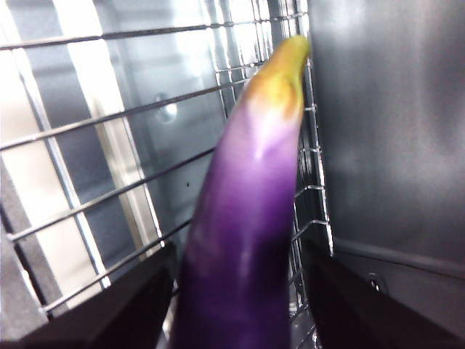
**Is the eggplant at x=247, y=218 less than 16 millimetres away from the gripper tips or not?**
No

